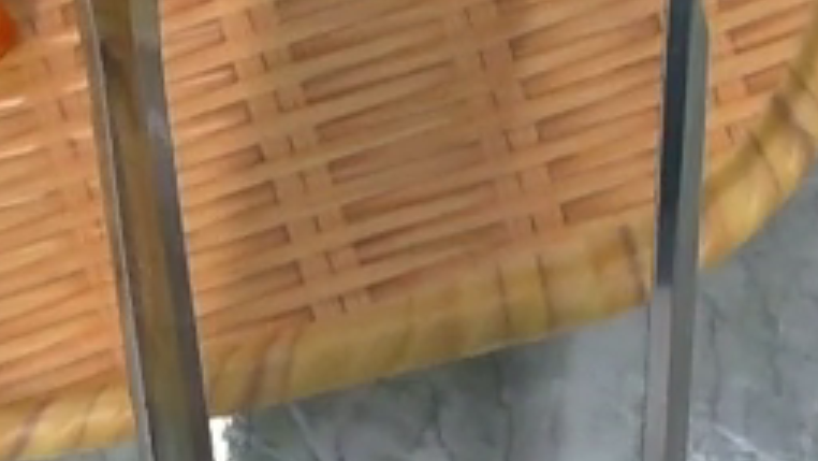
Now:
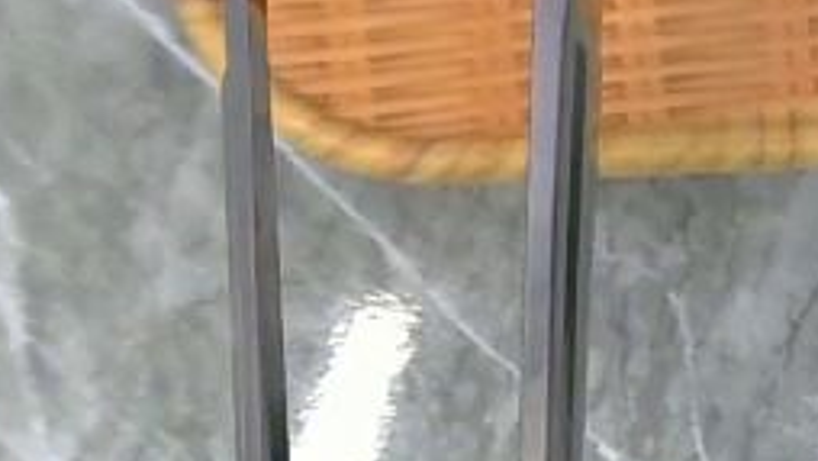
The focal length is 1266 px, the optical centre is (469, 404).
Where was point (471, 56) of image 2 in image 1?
[78, 266]
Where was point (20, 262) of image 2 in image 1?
out of view
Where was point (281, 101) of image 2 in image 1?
out of view
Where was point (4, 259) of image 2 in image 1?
out of view
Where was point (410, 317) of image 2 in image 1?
out of view
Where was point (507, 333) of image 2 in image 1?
out of view
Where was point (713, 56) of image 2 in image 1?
[415, 200]
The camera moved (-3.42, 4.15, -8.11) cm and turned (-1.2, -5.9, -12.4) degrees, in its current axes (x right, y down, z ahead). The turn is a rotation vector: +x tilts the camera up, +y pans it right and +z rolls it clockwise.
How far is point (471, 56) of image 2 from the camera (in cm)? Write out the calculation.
Same point in image 1: (78, 266)
Lens distortion: small
Without the rotation = (78, 266) rotated by (1.2, 5.9, 12.4) degrees = (255, 178)
Shift in x = 255 − 471 = -216 px
Pixels from centre = 255 − 469 = -214 px
Depth = (focal length × move right − pixels from centre × move ahead) ÷ shift = (1266 × (-3.42) − (-214) × (-8.11)) ÷ (-216) = (-4329.72 − 1735.54) ÷ (-216) = -6065.26 ÷ (-216) = 28.1 cm
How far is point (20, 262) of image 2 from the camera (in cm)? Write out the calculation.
Same point in image 1: out of view, so can't triangulate
Estimated depth ≈ 31.5 cm
